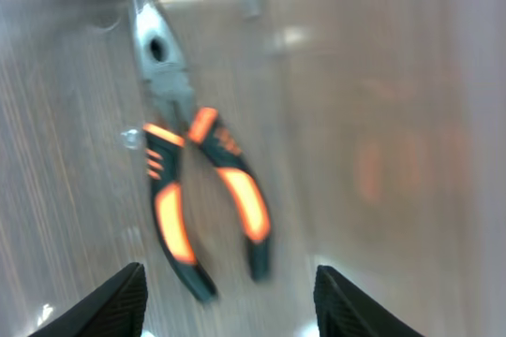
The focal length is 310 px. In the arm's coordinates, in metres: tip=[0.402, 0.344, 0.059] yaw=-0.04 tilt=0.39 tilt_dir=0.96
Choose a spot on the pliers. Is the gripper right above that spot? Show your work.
Pliers: pixel (159, 55)
Spot straight below the gripper: (203, 222)
Offset right in the image ≈ -0.021 m
Offset up in the image ≈ 0.082 m
Image right, in the arm's axes = (cos(yaw), sin(yaw)) = (cos(-0.04), sin(-0.04)) = (0.999, -0.040)
Image up, in the arm's axes = (-sin(yaw), cos(yaw)) = (0.040, 0.999)
Move = offset right × image right + offset up × image up = -0.021 × (0.999, -0.040) + 0.082 × (0.040, 0.999) = (-0.018, 0.083) m
Goal = tip + move = (0.402, 0.344) + (-0.018, 0.083) = (0.384, 0.427) m
Length of the move = √((-0.018)² + 0.083²) = 0.085 m
Lined up (within 0.02 m)? 0.085 ≥ 0.02, so no
